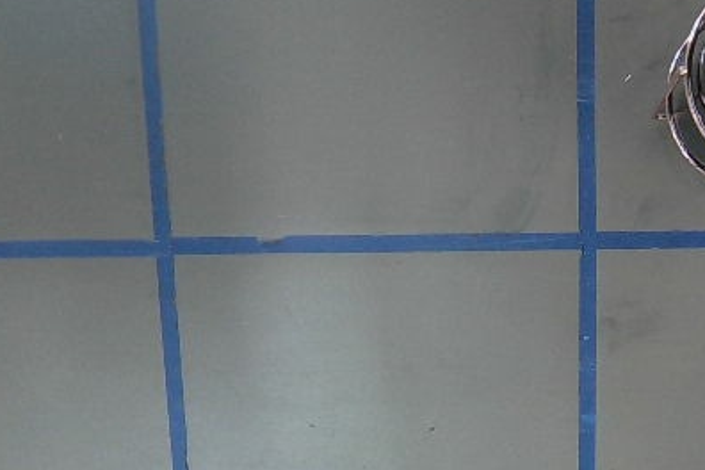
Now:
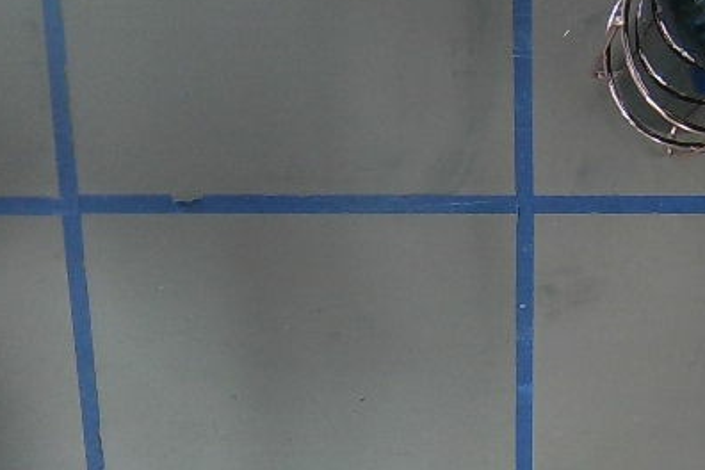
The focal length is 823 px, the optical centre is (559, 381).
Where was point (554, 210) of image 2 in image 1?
[616, 246]
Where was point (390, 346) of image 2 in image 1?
[459, 377]
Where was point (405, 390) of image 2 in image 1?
[473, 419]
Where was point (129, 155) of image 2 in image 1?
[218, 200]
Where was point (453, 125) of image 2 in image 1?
[519, 167]
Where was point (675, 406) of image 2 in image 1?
out of view
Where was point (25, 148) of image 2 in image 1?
[124, 195]
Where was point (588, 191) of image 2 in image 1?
[649, 227]
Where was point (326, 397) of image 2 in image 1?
[398, 426]
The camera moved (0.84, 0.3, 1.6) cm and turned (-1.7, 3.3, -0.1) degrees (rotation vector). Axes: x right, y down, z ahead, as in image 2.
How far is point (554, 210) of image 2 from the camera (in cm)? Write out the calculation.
Same point in image 1: (616, 246)
Lens distortion: small
Corrected for the turn = (616, 246) rotated by (1.7, -3.3, 0.1) degrees = (569, 221)
Parallax in x = 569 − 554 = 15 px
Pixels from centre = 569 − 559 = 10 px
Depth = (focal length × move right − pixels from centre × move ahead) / parallax = (823 × 0.84 − 10 × 1.6) / 15 = (691.32 − 16) / 15 = 675.32 / 15 = 45.0 cm
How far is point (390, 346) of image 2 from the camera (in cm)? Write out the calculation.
Same point in image 1: (459, 377)
Lens distortion: small
Corrected for the turn = (459, 377) rotated by (1.7, -3.3, 0.1) degrees = (410, 352)
Parallax in x = 410 − 390 = 20 px
Pixels from centre = 410 − 559 = -149 px
Depth = (focal length × move right − pixels from centre × move ahead) / parallax = (823 × 0.84 − (-149) × 1.6) / 20 = (691.32 − (-238.4)) / 20 = 929.72 / 20 = 46.5 cm
